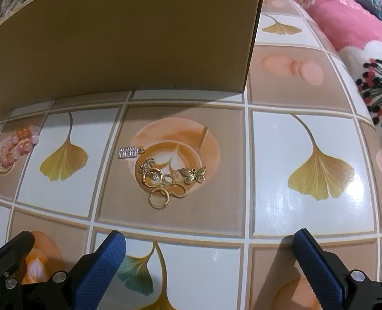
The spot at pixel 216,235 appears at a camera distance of 10.8 centimeters.
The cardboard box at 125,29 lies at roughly 11.0 centimeters from the camera.
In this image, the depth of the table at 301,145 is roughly 12.6 centimeters.
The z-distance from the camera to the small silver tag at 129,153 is 13.8 centimeters.
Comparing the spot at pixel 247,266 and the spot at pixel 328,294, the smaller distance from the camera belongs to the spot at pixel 328,294.
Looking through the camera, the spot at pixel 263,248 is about 10.1 centimeters away.
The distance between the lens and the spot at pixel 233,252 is 10.2 centimeters.
